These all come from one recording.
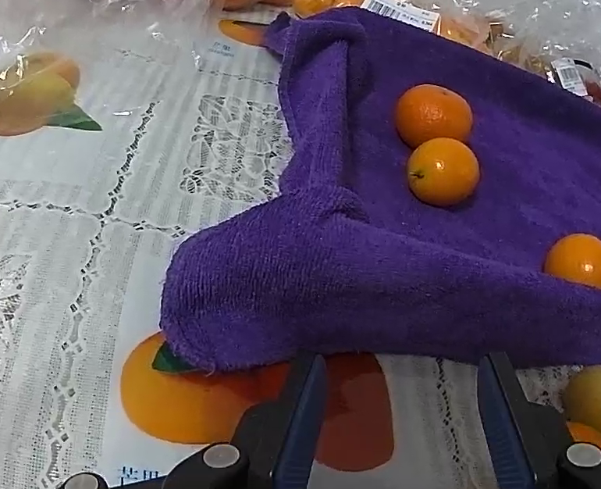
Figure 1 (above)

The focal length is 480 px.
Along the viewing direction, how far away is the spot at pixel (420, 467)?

13.2 cm

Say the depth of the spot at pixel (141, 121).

20.9 cm

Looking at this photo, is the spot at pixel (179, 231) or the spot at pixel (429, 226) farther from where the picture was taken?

the spot at pixel (429, 226)

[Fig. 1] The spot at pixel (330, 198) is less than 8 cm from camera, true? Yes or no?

no

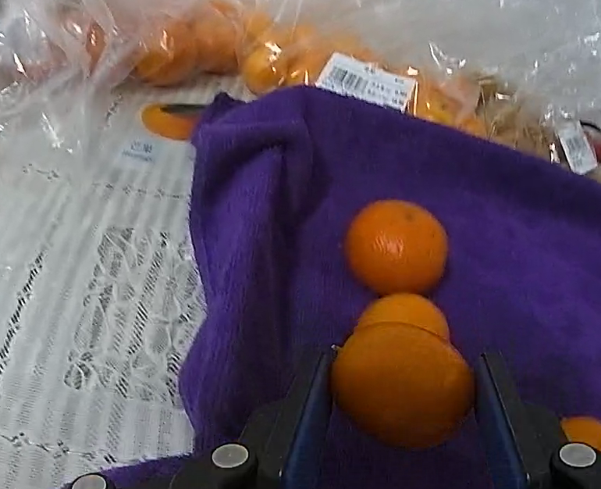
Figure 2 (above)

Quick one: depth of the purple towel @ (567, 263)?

23.9 cm

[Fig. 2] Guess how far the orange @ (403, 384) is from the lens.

11.0 cm

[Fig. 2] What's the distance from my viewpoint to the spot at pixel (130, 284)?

17.4 cm

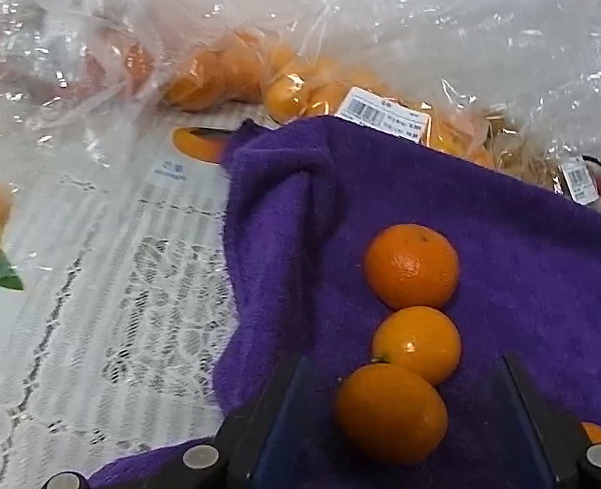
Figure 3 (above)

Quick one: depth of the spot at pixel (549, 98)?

32.8 cm

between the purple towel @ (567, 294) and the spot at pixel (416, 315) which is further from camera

the purple towel @ (567, 294)

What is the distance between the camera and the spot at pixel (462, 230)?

26.5 cm

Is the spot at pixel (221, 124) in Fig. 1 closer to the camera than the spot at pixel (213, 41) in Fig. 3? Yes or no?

yes

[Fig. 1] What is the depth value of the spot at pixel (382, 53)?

28.3 cm

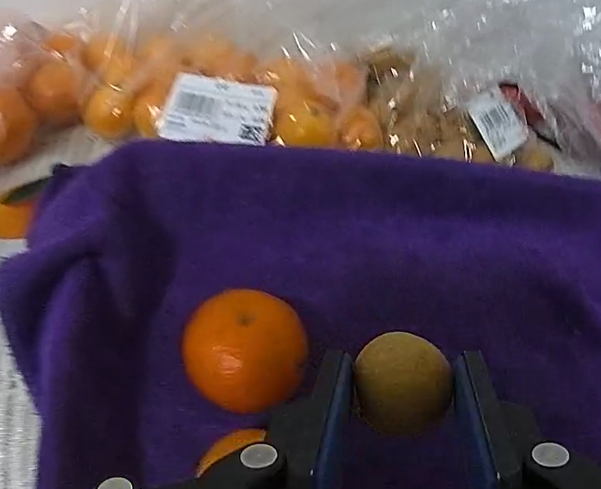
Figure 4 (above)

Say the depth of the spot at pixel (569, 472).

6.6 cm

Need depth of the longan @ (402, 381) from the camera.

11.1 cm

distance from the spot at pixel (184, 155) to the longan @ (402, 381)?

13.3 cm

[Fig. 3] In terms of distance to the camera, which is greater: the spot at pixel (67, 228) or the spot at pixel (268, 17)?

the spot at pixel (268, 17)

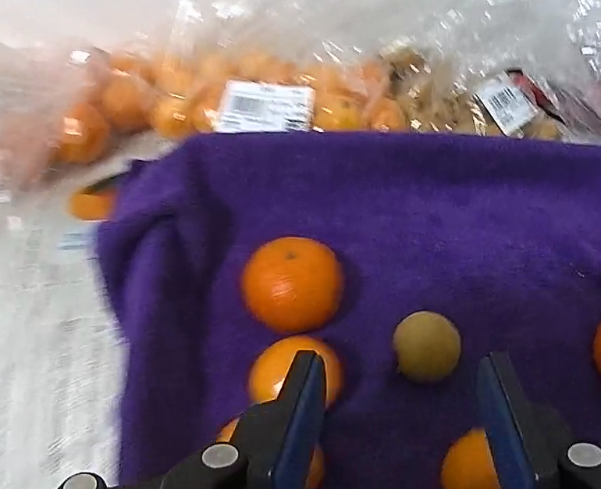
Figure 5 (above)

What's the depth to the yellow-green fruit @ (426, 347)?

17.9 cm

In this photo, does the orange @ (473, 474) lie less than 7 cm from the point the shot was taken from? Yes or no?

no

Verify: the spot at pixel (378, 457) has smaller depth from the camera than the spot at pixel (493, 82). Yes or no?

yes

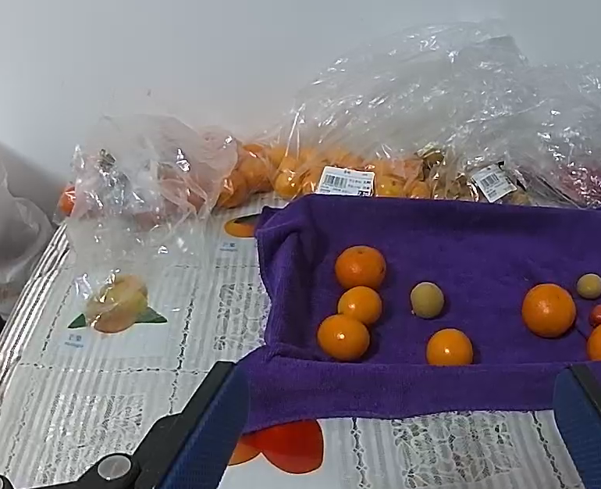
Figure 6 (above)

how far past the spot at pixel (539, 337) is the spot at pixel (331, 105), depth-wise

18.0 cm

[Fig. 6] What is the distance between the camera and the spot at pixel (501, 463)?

26.3 cm

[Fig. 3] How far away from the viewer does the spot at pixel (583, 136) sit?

31.7 cm

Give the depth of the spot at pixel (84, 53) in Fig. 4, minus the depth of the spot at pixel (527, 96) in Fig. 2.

-5.2 cm

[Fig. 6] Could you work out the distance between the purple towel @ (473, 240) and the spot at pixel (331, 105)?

21.6 cm

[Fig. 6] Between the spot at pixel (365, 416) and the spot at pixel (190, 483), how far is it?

24.1 cm

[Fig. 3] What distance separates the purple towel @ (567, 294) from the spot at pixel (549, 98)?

17.1 cm

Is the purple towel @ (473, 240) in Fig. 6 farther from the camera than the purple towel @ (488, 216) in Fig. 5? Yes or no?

yes

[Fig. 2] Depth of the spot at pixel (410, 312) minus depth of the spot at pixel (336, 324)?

-2.6 cm

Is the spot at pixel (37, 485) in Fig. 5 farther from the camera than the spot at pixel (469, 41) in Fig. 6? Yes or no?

no

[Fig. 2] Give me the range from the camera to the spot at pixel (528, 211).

25.8 cm

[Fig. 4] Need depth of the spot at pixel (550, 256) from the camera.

22.2 cm

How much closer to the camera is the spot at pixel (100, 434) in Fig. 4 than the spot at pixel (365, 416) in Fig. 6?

17.0 cm

